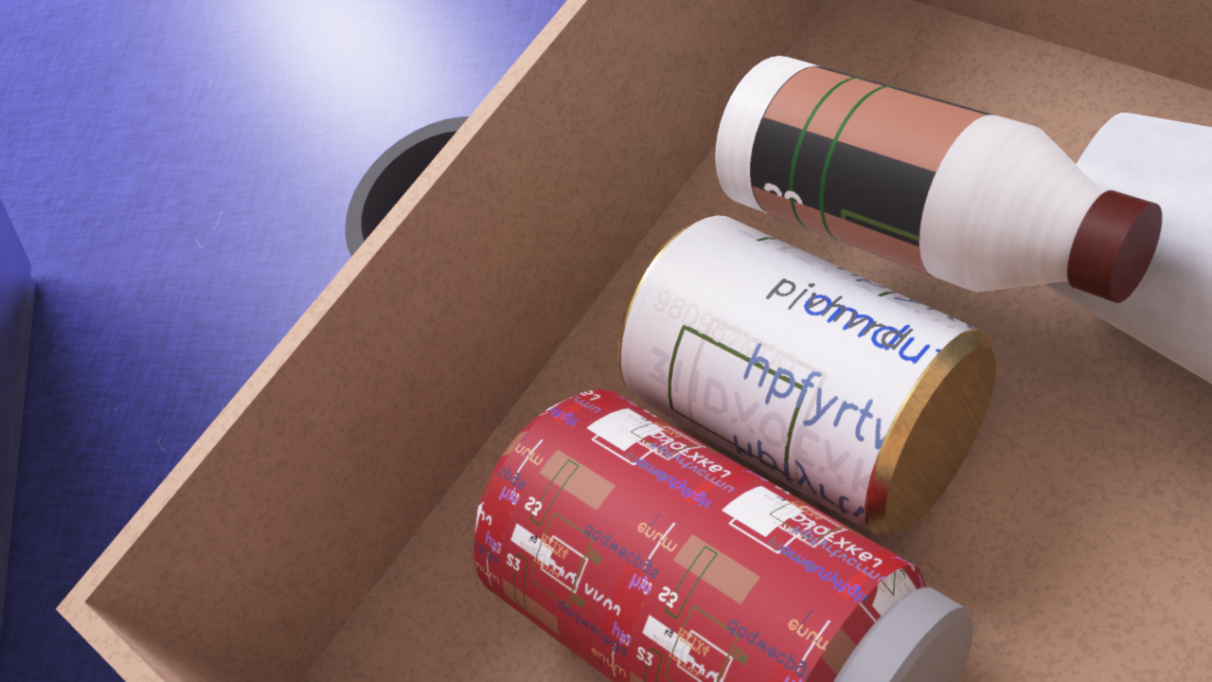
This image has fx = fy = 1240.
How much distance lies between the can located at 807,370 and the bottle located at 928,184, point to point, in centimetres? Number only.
6.7
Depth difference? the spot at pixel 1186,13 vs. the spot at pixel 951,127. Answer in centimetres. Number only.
7.7
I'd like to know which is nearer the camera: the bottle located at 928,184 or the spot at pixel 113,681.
bottle located at 928,184
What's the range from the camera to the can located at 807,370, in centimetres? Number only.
38.7
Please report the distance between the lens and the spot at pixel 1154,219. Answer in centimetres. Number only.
35.4
